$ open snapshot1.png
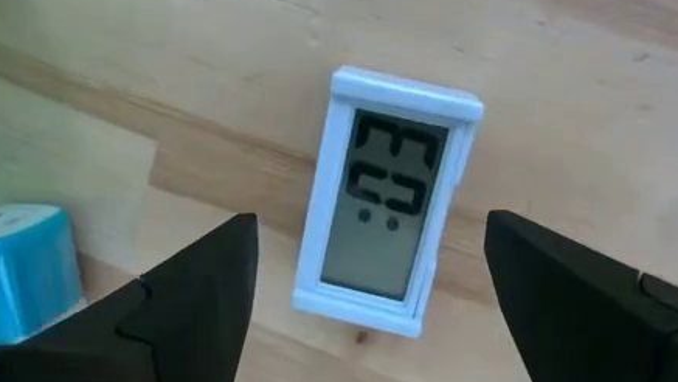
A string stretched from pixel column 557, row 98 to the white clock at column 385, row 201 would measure 4.8 cm.
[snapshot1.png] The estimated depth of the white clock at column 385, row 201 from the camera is 12.4 cm.
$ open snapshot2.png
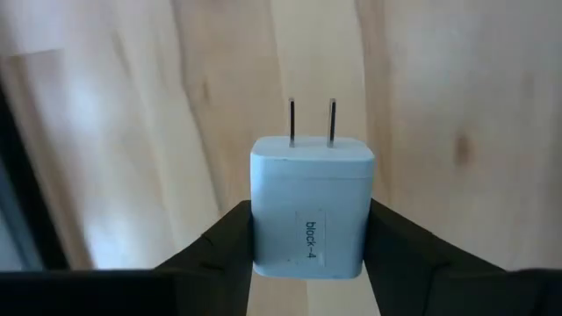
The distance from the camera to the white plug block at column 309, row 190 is 8.4 cm.
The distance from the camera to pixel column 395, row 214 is 9.0 cm.
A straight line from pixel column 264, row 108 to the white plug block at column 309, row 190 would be 8.7 cm long.
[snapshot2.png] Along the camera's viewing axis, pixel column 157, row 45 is 16.1 cm out.
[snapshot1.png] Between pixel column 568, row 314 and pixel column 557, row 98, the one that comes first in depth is pixel column 568, row 314.
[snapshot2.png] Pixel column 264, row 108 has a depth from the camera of 16.0 cm.
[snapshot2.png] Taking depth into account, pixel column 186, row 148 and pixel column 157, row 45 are 6.1 cm apart.
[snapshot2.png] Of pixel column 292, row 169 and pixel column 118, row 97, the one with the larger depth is pixel column 118, row 97.
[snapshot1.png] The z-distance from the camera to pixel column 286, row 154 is 13.6 cm.
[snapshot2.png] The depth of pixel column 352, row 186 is 8.3 cm.
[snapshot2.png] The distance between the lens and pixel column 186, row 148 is 17.5 cm.
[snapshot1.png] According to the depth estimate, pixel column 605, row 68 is 11.7 cm from the camera.
